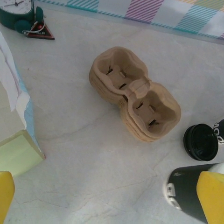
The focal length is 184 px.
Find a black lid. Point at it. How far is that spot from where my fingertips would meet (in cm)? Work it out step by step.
Where the fingertips would meet: at (105, 181), depth: about 9.3 cm
Black lid: at (200, 141), depth: about 45.7 cm
Ahead = object depth - fingertip depth = 45.7 - 9.3 = 36.4 cm
Right of the fingertips: about 24.1 cm
Down from the fingertips: about 3.8 cm
Distance = sqrt(ahead^2 + right^2 + down^2) = sqrt(36.4^2 + 24.1^2 + 3.8^2) = 43.8 cm
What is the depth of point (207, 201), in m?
0.09
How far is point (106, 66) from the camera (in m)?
0.40
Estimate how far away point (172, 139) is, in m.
0.47
